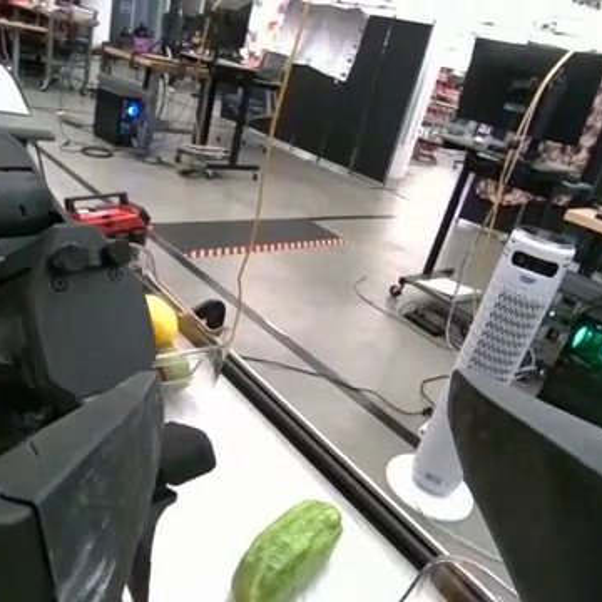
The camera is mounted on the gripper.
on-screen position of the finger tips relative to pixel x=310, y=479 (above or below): above
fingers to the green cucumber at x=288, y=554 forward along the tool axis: 224 mm
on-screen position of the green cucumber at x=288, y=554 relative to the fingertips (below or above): below
